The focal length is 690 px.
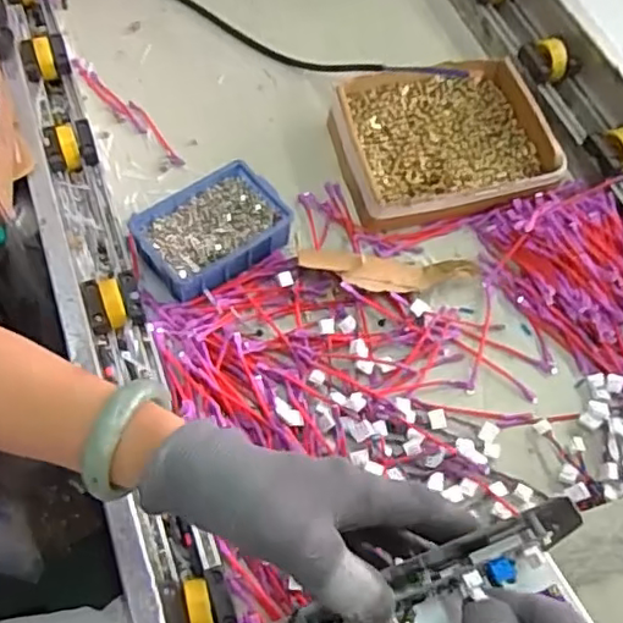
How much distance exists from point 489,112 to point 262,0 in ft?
1.569

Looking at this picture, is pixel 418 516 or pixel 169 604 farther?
pixel 169 604

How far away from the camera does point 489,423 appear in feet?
2.162

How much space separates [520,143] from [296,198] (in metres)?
0.257

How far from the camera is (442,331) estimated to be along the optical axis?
710mm

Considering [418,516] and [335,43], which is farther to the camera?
[335,43]

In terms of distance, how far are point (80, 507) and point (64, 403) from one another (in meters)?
0.918

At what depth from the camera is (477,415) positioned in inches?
26.11

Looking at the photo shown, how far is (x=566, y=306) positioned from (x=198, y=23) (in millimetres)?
613

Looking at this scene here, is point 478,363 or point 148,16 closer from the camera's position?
point 478,363

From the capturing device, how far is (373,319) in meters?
0.718

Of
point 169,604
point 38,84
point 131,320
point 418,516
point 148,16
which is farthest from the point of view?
point 148,16

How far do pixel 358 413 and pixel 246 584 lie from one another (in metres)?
0.184

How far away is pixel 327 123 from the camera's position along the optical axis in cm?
85.9

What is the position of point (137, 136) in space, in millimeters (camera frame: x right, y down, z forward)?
(-214, -212, 849)

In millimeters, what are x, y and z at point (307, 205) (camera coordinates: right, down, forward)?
(-7, -116, 791)

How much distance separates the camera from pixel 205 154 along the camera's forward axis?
0.855m

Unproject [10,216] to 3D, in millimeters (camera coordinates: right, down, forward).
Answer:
(-292, -91, 657)

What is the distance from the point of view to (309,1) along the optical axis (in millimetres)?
1115

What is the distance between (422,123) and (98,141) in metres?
0.382

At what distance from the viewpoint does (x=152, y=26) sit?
95.3 cm

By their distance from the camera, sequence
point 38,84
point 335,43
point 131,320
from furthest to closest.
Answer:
point 335,43 → point 38,84 → point 131,320

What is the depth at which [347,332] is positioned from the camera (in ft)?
2.305
